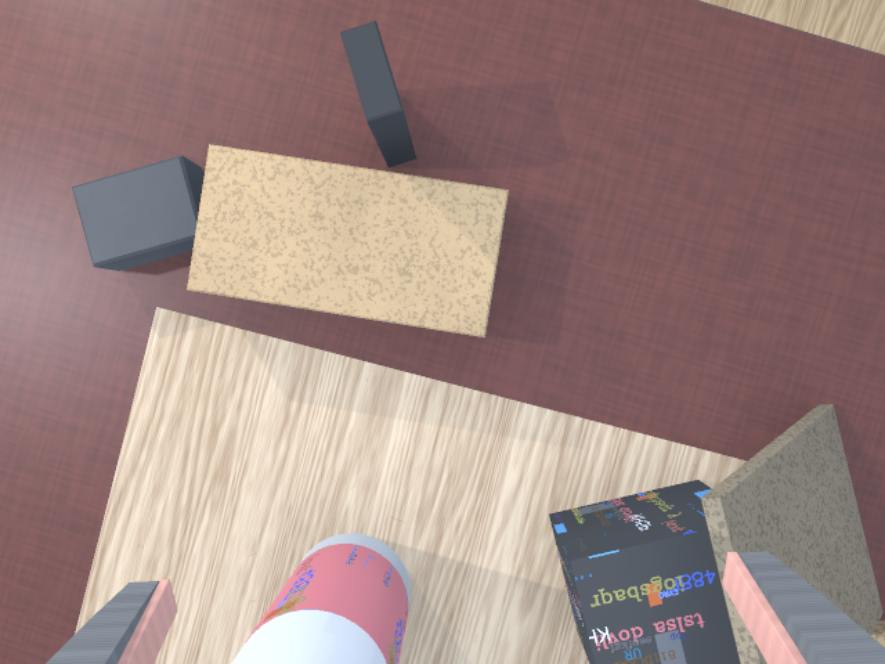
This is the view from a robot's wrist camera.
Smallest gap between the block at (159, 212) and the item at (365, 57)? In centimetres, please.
9 cm
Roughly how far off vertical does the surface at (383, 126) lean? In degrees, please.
0 deg
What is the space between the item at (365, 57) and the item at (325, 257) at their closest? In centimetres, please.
1 cm
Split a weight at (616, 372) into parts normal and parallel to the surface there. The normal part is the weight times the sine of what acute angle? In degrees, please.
90 deg
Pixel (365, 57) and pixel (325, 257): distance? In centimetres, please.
8 cm
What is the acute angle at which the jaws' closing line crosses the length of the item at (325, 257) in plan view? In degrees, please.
12 deg
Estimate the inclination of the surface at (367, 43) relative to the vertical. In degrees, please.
90 deg
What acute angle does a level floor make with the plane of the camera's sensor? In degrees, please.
2 deg
